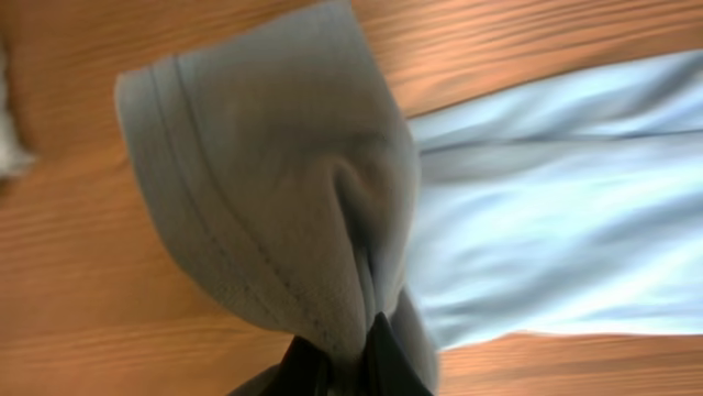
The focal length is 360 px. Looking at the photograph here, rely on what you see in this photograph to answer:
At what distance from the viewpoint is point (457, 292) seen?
0.22 m

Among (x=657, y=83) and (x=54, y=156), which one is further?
(x=54, y=156)

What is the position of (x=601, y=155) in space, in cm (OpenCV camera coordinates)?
(13.2, -2.3, 18.7)

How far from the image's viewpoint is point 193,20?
0.18m

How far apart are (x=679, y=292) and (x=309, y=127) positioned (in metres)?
0.24

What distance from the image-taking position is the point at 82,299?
0.792 feet

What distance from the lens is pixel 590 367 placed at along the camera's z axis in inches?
9.20

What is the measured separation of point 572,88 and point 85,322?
33.8 centimetres

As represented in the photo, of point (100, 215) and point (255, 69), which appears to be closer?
point (255, 69)

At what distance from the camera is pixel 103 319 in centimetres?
24.6

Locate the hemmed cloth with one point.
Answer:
(285,188)

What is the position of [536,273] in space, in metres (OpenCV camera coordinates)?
(0.110, 0.044, 0.213)

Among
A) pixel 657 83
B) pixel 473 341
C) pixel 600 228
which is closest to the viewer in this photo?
pixel 657 83

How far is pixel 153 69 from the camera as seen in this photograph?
18.9 centimetres

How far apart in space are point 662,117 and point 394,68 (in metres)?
0.14

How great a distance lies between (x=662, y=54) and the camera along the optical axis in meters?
0.17

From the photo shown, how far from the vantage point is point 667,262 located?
0.20 metres

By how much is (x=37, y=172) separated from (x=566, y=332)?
341 millimetres
